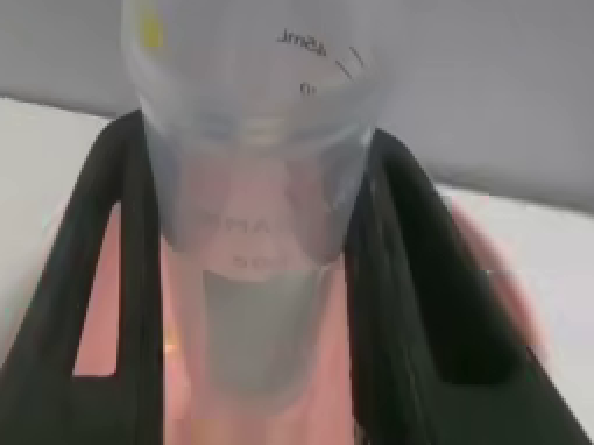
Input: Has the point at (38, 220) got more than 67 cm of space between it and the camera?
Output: no
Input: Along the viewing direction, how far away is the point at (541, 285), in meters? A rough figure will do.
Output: 0.36 m
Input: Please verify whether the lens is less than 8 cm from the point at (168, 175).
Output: no
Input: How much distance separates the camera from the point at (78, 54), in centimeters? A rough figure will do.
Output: 32 cm
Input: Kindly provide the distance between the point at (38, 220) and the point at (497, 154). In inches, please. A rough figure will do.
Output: 8 in
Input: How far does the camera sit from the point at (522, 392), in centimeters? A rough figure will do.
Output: 8 cm
